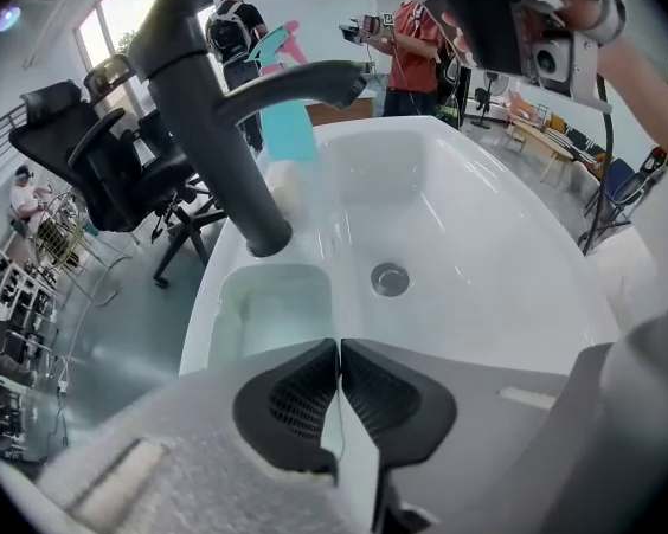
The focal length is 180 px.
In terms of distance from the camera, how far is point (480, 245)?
0.220 m

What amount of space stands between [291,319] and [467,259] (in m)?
0.261

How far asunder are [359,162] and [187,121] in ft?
1.021

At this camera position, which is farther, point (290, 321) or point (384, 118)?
point (384, 118)

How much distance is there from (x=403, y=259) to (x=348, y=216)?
0.132 meters

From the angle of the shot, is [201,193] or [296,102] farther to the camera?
[201,193]

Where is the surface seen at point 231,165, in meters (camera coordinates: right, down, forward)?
(-0.064, -0.062, 0.091)

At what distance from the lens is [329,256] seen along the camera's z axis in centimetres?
15.6

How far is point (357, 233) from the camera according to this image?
311 millimetres

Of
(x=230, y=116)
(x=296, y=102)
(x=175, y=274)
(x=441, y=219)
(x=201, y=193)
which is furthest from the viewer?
(x=201, y=193)

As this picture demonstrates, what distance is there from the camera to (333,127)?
328 mm

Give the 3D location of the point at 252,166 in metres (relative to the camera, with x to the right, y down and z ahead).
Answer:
(-0.055, -0.068, 0.104)

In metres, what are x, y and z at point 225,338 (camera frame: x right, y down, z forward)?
(-0.082, 0.055, 0.121)

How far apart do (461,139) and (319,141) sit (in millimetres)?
279

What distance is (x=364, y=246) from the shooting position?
0.978 ft

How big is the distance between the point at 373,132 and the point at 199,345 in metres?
0.419

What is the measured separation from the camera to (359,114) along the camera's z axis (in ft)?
2.460

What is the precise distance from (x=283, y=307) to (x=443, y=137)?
396mm

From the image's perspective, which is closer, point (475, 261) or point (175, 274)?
point (475, 261)

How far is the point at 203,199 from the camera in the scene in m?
1.066

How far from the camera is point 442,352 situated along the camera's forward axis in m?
0.204

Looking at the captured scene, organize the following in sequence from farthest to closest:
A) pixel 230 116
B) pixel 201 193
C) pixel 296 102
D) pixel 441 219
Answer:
1. pixel 201 193
2. pixel 441 219
3. pixel 296 102
4. pixel 230 116

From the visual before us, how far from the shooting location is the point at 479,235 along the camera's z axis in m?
0.221
